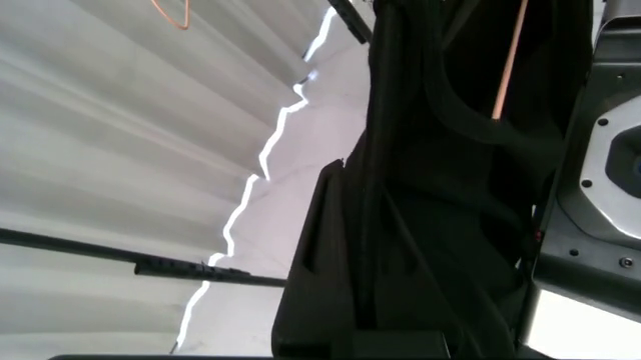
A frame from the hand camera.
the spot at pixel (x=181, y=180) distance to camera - 1.384 m.
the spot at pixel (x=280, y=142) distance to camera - 1.623 m.
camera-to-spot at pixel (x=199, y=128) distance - 1.369 m.
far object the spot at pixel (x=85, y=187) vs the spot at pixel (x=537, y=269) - The spot at pixel (x=85, y=187).
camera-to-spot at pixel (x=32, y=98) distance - 0.972 m.
